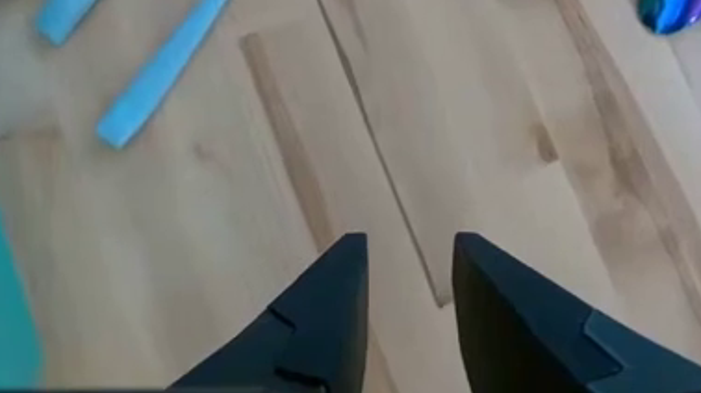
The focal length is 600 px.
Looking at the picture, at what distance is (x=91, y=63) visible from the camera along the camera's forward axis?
278 mm

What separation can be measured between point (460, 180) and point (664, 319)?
0.414 ft

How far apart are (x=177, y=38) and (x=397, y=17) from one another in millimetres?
108

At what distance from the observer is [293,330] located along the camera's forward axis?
6.9 centimetres

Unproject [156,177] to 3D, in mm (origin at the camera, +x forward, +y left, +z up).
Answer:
(276, 88, 9)

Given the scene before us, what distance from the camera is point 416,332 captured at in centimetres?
28.5

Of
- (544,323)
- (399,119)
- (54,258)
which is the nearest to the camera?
(544,323)

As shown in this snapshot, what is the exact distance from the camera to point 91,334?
0.873 feet

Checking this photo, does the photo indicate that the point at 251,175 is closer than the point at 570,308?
No

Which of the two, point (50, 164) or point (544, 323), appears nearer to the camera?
point (544, 323)

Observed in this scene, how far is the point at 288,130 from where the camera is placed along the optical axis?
287mm

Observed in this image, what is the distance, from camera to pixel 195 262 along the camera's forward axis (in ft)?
0.902

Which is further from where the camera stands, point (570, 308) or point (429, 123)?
point (429, 123)

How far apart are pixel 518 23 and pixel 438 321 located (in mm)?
158

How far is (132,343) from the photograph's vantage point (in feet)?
0.879

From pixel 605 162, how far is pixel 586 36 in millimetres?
68

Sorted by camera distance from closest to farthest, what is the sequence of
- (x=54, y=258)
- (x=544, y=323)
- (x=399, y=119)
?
1. (x=544, y=323)
2. (x=54, y=258)
3. (x=399, y=119)

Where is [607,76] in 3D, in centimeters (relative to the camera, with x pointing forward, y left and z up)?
(31.3, -13.6, 6.3)

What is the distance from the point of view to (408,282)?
0.943 ft

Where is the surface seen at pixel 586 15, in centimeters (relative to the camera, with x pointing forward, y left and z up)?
(31.5, -12.7, 9.7)

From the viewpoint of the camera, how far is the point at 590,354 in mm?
65

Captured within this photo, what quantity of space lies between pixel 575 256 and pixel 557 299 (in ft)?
0.778

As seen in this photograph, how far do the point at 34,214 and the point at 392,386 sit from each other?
0.579ft
